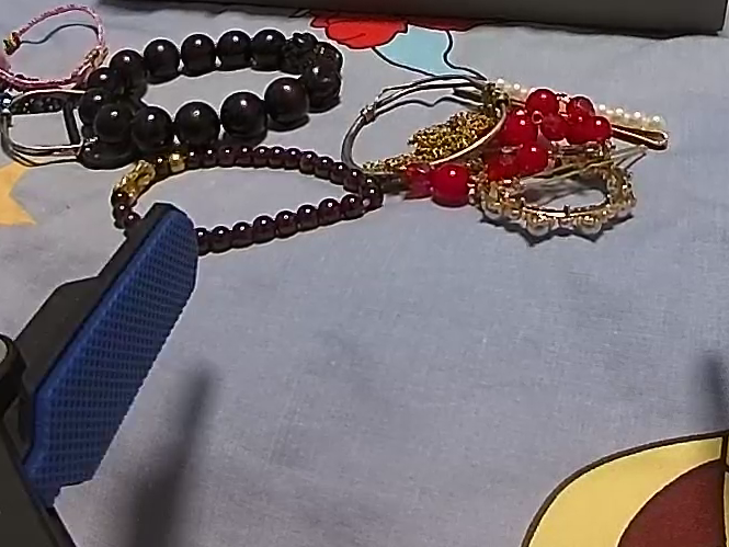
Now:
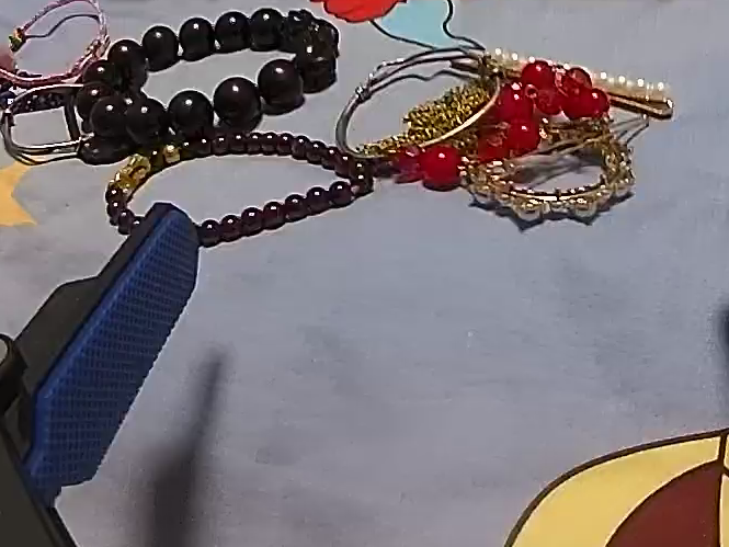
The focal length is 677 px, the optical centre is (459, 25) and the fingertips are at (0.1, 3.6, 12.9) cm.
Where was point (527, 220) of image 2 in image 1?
[536, 235]
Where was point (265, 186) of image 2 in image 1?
[274, 197]
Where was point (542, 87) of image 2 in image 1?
[547, 113]
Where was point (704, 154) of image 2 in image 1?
[699, 181]
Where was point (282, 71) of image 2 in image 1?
[289, 89]
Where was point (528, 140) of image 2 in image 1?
[536, 162]
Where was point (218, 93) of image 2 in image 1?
[226, 106]
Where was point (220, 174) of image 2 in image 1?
[227, 184]
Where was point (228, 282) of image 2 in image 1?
[239, 286]
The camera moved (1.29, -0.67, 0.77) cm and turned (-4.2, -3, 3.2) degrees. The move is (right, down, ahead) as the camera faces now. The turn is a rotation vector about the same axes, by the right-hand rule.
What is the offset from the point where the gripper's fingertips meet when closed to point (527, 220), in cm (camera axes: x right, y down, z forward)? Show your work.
In image 1: (536, 235)
Lens distortion: small
Without the rotation = (536, 235) rotated by (4.2, 3, -3.2) degrees = (580, 178)
Disparity in x = 580 - 527 = 53 px
Pixels from centre = 580 - 459 = 121 px
Depth = (focal length * move right - pixels from centre * move ahead) / disparity = (677 * 1.29 - 121 * 0.77) / 53 = (873.33 - 93.17) / 53 = 780.16 / 53 = 14.7 cm
Right of the camera ≈ 1.5 cm
Down from the camera ≈ 4.4 cm
From the fingertips = (right, down, depth) - fingertips = (1.5, 4.4, 14.7) - (0.1, 3.6, 12.9) = (1.4, 0.8, 1.8) cm
Between the fingers? no
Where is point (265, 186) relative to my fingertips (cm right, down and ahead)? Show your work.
In image 1: (274, 197)
Lens distortion: small
Without the rotation = (274, 197) rotated by (4.2, 3, -3.2) degrees = (322, 152)
Disparity in x = 322 - 265 = 57 px
Pixels from centre = 322 - 459 = -137 px
Depth = (focal length * move right - pixels from centre * move ahead) / disparity = (677 * 1.29 - (-137) * 0.77) / 57 = (873.33 - (-105.49)) / 57 = 978.82 / 57 = 17.2 cm
Right of the camera ≈ -5.2 cm
Down from the camera ≈ 4.3 cm
From the fingertips = (right, down, depth) - fingertips = (-5.2, 4.3, 17.2) - (0.1, 3.6, 12.9) = (-5.3, 0.7, 4.3) cm
Between the fingers? no
